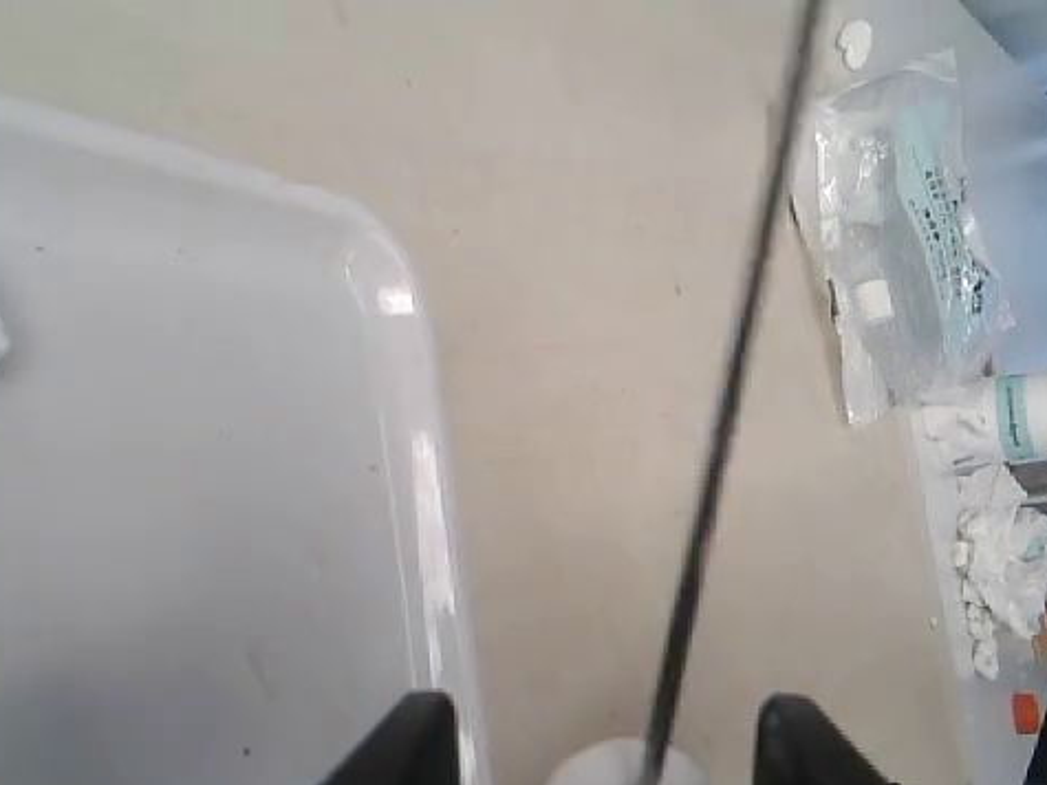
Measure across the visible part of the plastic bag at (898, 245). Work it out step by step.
Actual span ≈ 21.4 cm
Edge pixels: (863, 84), (931, 396)
Span in the image = √((931 - 863)² + (396 - 84)²) = 319 px
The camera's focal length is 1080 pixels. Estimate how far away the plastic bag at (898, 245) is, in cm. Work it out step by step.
Distance = focal length × actual span / span in the image = 1080 × 21.4 / 319 = 72.5 cm
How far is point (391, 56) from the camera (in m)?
0.33
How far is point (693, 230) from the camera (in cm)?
51.7
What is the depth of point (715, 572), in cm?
48.0
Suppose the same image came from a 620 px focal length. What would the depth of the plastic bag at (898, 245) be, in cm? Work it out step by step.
Distance = focal length × actual span / span in the image = 620 × 21.4 / 319 = 41.6 cm
